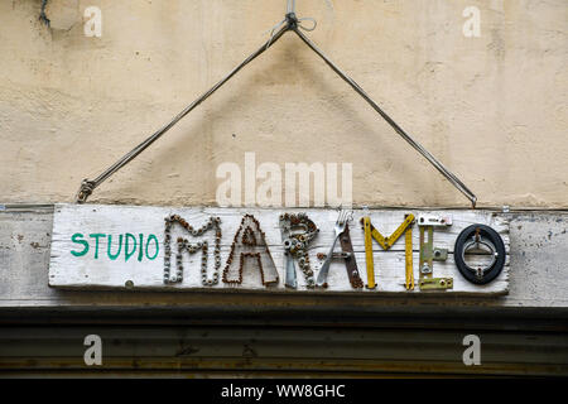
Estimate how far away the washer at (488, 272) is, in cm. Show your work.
Edge pixels: (480, 223), (480, 285)
Actual size ~ 28.5 cm
Size in the image = 285 - 223 = 62 px
Focal length ~ 1400 px
Depth = focal length * actual size / size in the image = 1400 * 28.5 / 62 = 643.5 cm
